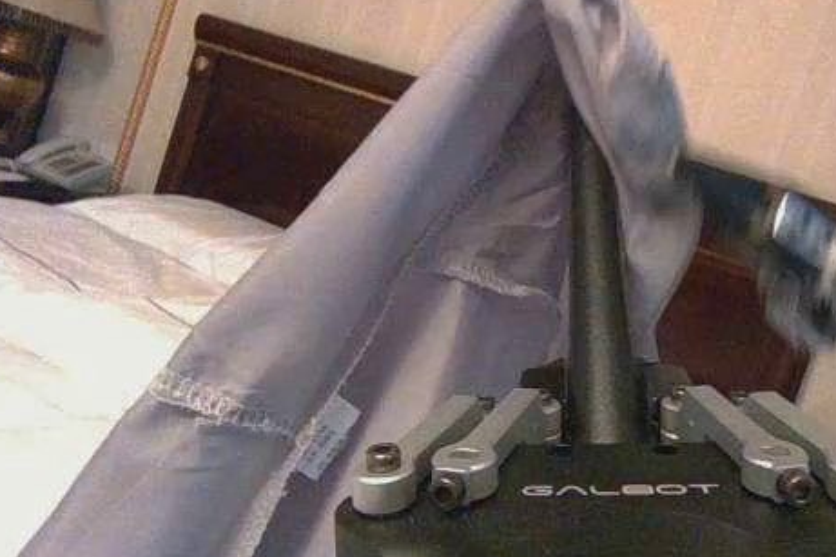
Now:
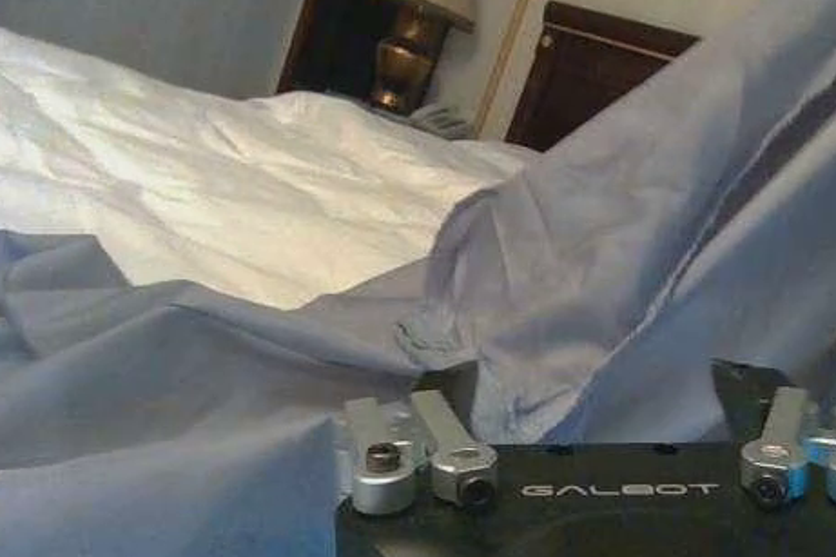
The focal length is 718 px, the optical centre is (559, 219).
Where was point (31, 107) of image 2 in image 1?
out of view
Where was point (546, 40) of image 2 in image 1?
[201, 62]
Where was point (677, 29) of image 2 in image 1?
[361, 58]
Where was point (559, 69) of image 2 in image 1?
[220, 95]
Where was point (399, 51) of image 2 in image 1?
out of view
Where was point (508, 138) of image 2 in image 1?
[161, 185]
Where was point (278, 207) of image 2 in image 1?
out of view
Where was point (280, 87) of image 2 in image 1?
out of view
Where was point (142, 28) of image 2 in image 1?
out of view
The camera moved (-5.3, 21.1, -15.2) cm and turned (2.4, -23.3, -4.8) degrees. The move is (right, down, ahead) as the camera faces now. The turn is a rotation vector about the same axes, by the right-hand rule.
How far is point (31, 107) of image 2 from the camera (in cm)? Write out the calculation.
Match in image 1: out of view, so can't triangulate
Depth by eye ≈ 91.3 cm
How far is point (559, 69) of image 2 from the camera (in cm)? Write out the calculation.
Match in image 1: (220, 95)
Lens distortion: small
With the camera's turn undone = (220, 95) rotated by (-2.4, 23.3, 4.8) degrees = (544, 123)
Parallax in y = 123 - 69 = 54 px
Pixels from centre = 123 - 219 = -96 px
Depth = (focal length · move down - pixels from centre · move ahead) / parallax = (718 · 21.1 - (-96) · (-15.2)) / 54 = (15149.8 - 1459.2) / 54 = 13690.6 / 54 = 253.5 cm
